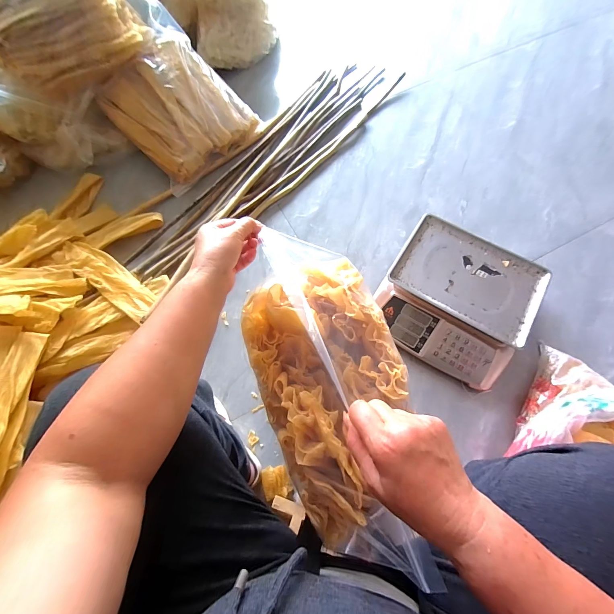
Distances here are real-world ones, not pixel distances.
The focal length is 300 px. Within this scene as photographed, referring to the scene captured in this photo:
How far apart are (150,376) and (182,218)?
0.782 metres

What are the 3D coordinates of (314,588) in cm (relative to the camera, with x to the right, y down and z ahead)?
(0.5, 20.0, 21.3)

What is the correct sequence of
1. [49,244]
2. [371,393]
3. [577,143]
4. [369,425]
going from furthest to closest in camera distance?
[577,143]
[49,244]
[371,393]
[369,425]

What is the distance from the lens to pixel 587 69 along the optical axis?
3.878 ft

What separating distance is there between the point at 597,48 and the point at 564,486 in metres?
1.865

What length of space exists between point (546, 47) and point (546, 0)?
46.4cm

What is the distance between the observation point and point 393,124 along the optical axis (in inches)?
41.94

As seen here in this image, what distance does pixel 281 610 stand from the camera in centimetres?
19.2

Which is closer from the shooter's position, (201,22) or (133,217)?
(133,217)

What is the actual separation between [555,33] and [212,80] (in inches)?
57.90

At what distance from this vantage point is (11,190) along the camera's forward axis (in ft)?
3.204

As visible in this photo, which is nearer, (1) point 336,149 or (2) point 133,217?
(2) point 133,217

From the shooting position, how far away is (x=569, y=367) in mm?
700

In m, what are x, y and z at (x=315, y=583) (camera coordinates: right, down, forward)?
(0.006, 0.203, 0.220)

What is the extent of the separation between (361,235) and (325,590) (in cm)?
83.2

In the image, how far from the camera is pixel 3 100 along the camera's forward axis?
0.803 m

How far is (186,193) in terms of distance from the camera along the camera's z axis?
3.203 ft

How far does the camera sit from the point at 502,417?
0.714 meters

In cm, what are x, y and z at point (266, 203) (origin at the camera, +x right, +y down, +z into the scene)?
(-12.9, -32.6, 94.8)

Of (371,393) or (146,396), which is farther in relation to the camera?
(371,393)

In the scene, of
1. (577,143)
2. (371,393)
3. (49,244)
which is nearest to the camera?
(371,393)

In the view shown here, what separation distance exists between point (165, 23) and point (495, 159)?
3.726 feet

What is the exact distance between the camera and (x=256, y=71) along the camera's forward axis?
1.209 metres
